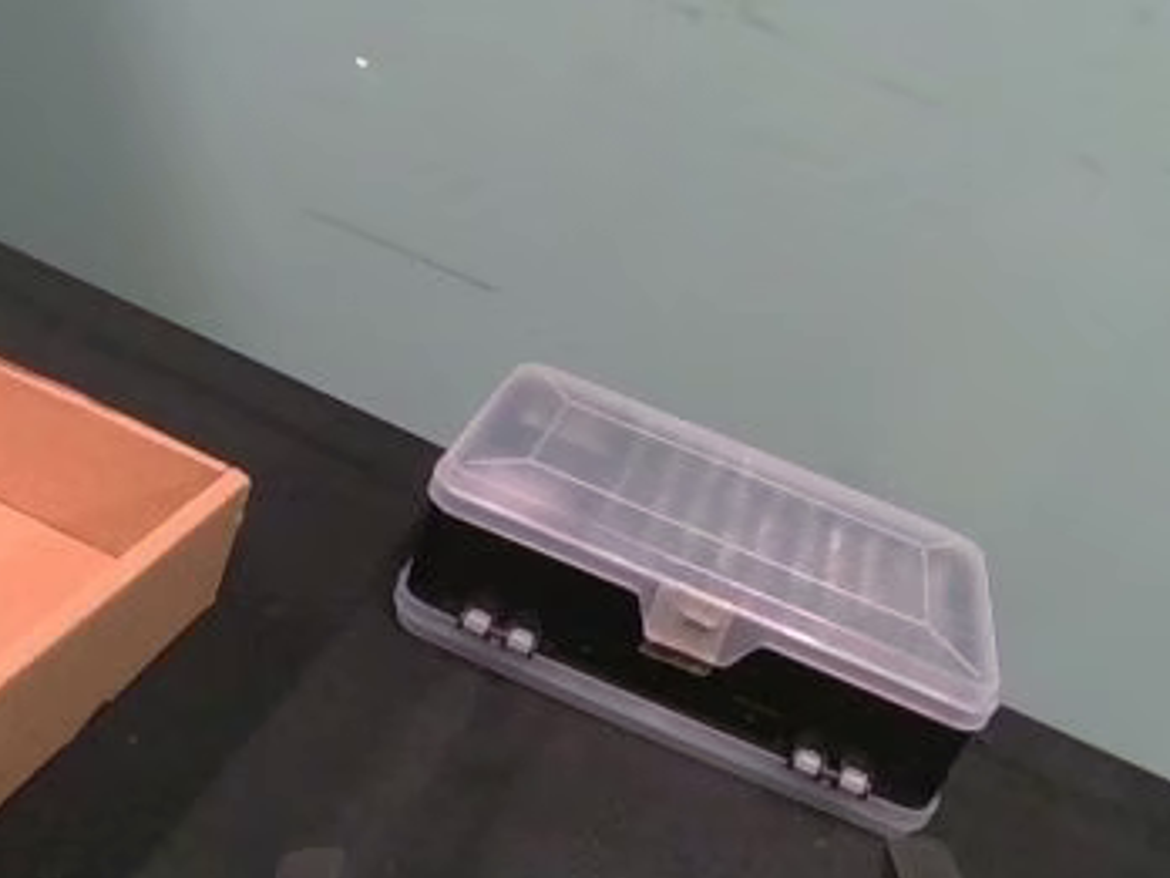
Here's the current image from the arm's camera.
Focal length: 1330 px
What's the real length of the box at (768, 620), longest dimension (meters)? Approximately 0.151 metres.
